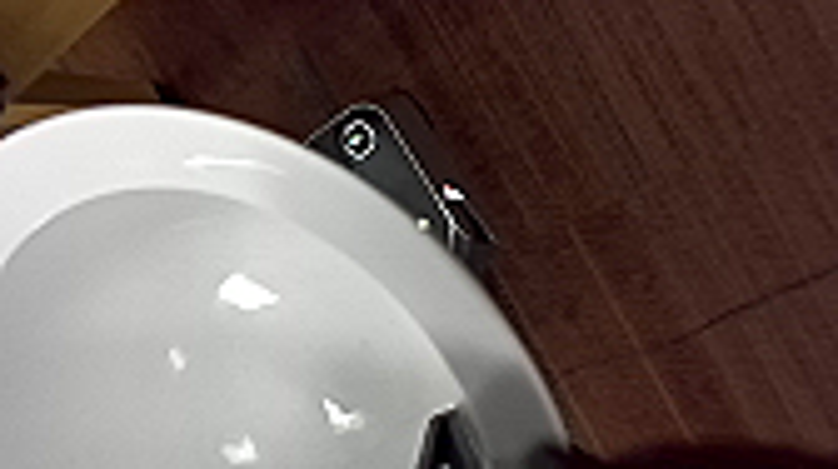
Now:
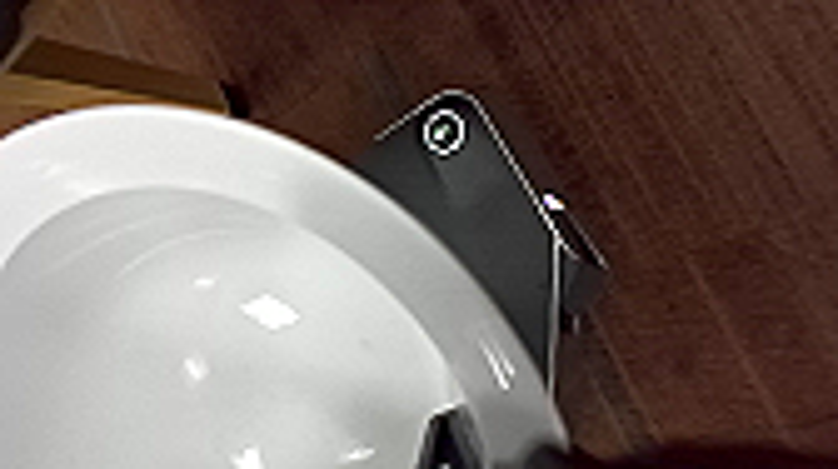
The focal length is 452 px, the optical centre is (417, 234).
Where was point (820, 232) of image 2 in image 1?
[663, 200]
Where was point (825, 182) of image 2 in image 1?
[665, 161]
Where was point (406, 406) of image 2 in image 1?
[304, 359]
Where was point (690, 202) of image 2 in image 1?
[569, 180]
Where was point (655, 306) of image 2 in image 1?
[547, 266]
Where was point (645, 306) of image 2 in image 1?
[539, 267]
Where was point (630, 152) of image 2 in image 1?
[521, 140]
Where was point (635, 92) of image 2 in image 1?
[523, 90]
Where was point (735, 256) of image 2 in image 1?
[604, 223]
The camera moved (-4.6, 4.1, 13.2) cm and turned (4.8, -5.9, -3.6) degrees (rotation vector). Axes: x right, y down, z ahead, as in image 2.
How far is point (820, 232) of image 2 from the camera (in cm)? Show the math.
In image 1: (663, 200)
Lens distortion: small
With the camera's turn undone = (663, 200) rotated by (-4.8, 5.9, 3.6) degrees = (727, 255)
Shift in x = 727 - 820 = -93 px
Pixels from centre = 727 - 417 = 310 px
Depth = (focal length * move right - pixels from centre * move ahead) / shift = (452 * (-4.6) - 310 * 13.2) / (-93) = (-2079.2 - 4092) / (-93) = -6171.2 / (-93) = 66.4 cm
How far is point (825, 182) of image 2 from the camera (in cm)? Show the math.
In image 1: (665, 161)
Lens distortion: small
With the camera's turn undone = (665, 161) rotated by (-4.8, 5.9, 3.6) degrees = (730, 214)
Shift in x = 730 - 825 = -95 px
Pixels from centre = 730 - 417 = 313 px
Depth = (focal length * move right - pixels from centre * move ahead) / shift = (452 * (-4.6) - 313 * 13.2) / (-95) = (-2079.2 - 4131.6) / (-95) = -6210.8 / (-95) = 65.4 cm
